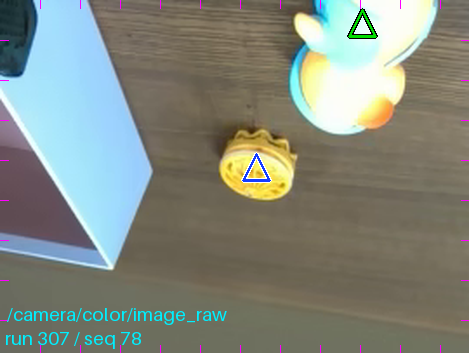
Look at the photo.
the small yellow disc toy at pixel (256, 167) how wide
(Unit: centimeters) 4.9 cm.
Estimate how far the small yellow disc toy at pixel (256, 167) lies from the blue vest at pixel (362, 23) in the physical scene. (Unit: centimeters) 16.1 cm.
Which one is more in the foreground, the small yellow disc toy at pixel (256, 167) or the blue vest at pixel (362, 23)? The blue vest.
